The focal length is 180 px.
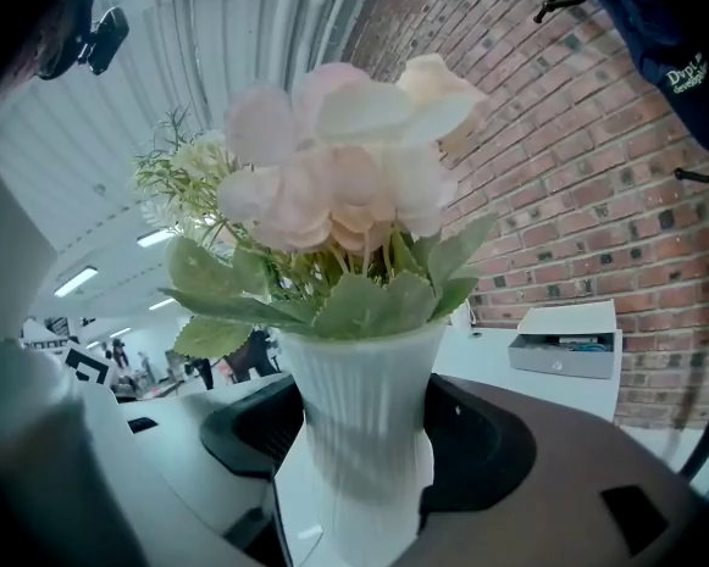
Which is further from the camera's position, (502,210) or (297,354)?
(502,210)

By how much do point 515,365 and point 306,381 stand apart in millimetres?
528

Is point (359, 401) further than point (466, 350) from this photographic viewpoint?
No

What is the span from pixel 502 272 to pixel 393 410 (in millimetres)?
683

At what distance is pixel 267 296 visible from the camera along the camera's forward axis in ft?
0.213

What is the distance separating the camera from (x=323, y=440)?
68 millimetres

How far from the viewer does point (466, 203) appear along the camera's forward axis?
56.9 centimetres

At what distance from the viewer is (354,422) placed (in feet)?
0.203

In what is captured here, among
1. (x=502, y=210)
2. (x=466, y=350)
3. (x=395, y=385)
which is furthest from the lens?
(x=466, y=350)

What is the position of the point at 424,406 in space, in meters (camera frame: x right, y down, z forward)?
(0.032, 0.057, 0.073)

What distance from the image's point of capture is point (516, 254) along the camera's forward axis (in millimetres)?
467

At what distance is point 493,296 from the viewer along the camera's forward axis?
1.912ft

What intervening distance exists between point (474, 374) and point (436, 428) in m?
0.489

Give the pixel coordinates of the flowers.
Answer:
(338, 183)

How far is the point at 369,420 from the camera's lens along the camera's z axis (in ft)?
0.201

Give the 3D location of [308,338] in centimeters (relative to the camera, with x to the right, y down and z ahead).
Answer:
(-1.6, 1.9, 6.0)

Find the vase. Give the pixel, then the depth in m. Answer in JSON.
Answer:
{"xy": [364, 457], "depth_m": 0.064}

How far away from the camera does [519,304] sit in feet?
1.629

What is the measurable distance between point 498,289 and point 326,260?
2.357 ft
